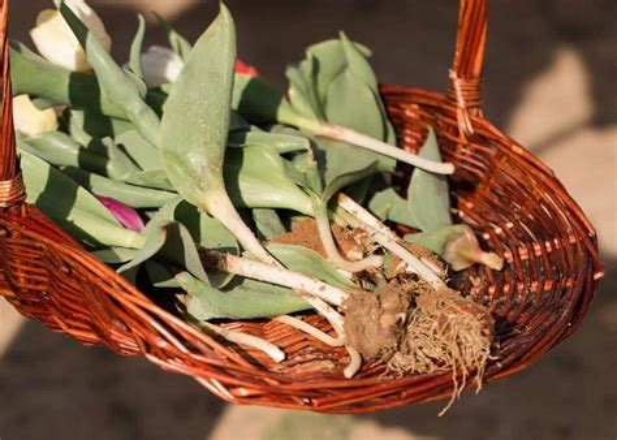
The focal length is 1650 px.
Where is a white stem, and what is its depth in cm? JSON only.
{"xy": [277, 276], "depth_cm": 94.2}
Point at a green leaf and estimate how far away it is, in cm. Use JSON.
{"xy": [238, 300], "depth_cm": 94.5}
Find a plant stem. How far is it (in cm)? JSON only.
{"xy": [363, 142], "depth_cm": 105.5}
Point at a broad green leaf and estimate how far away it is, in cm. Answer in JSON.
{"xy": [201, 113], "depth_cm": 94.5}
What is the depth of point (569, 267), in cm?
99.0
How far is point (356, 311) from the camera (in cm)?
90.3
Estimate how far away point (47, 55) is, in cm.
106.0
